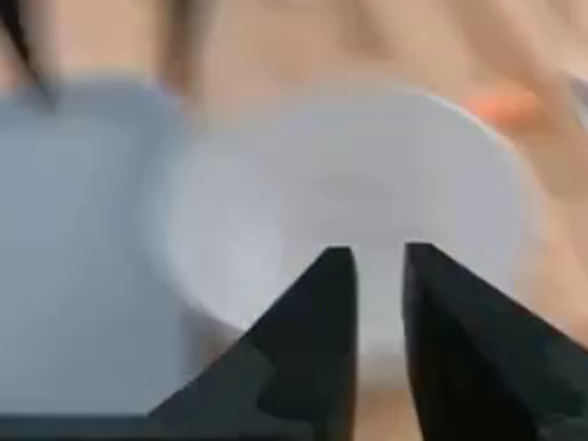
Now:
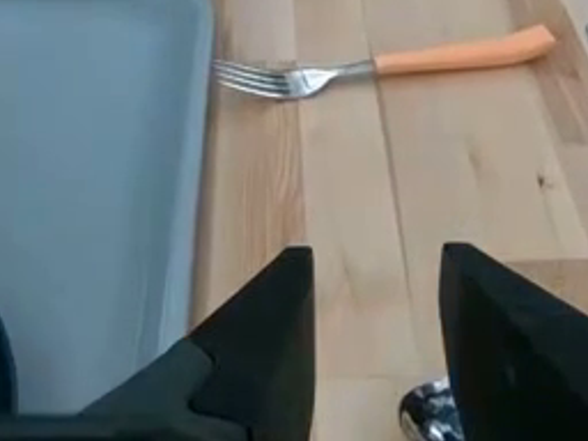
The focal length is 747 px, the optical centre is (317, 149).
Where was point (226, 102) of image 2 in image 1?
hidden
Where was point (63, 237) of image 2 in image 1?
[64, 375]
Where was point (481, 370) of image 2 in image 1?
on the gripper
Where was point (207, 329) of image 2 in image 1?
on the gripper
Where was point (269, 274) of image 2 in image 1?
on the gripper
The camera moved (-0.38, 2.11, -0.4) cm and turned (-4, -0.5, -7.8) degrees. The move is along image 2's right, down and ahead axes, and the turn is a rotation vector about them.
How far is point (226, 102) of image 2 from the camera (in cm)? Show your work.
Same point in image 1: hidden, so can't triangulate
Depth by eye: about 41.2 cm
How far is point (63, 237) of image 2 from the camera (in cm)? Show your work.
Same point in image 1: (64, 375)
Lens distortion: small
With the camera's turn undone = (64, 375) rotated by (4, 0.5, 7.8) degrees = (51, 284)
Disparity in y = 284 - 237 = 47 px
Pixels from centre = 284 - 149 = 135 px
Depth = (focal length * move down - pixels from centre * move ahead) / disparity = (747 * 2.11 - 135 * (-0.4)) / 47 = (1576.17 - (-54)) / 47 = 1630.17 / 47 = 34.7 cm
